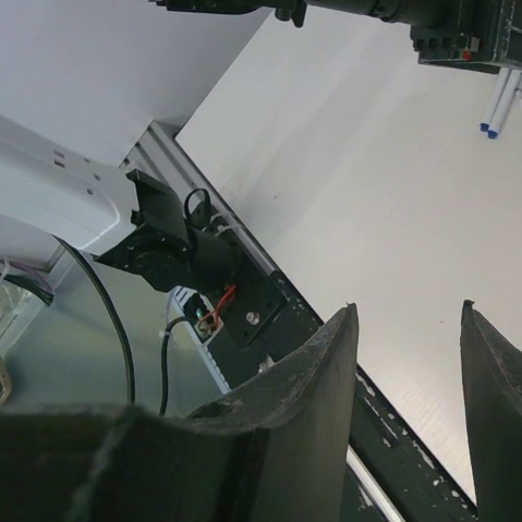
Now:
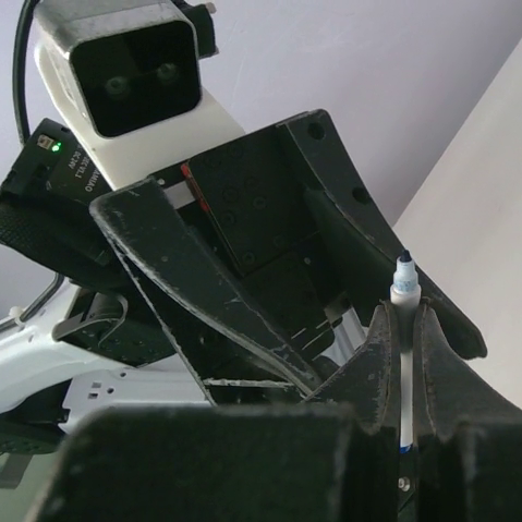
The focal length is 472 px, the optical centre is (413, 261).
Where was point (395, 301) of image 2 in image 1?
moved
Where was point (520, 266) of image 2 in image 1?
[371, 107]
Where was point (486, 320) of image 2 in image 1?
[336, 161]
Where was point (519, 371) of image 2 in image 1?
[371, 202]
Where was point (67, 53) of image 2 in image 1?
moved
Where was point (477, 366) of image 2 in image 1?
[328, 204]
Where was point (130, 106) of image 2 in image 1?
moved
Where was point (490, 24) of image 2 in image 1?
out of view
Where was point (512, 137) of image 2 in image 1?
out of view
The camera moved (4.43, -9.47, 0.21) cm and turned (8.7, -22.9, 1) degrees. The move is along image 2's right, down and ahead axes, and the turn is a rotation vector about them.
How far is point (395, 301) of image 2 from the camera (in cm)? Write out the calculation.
Same point in image 1: it moved, so can't triangulate
Estimated depth ~ 13.6 cm
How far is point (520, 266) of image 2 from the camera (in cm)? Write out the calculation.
Same point in image 1: (371, 107)
Lens distortion: small
Corrected for the turn = (371, 107) rotated by (-8.7, 22.9, -1) degrees = (561, 178)
Parallax in y = 178 - 266 = -88 px
Pixels from centre = 178 - 261 = -83 px
Depth = (focal length * move down - pixels from centre * move ahead) / parallax = (472 * (-9.47) - (-83) * 0.21) / (-88) = (-4469.84 - (-17.43)) / (-88) = -4452.41 / (-88) = 50.6 cm
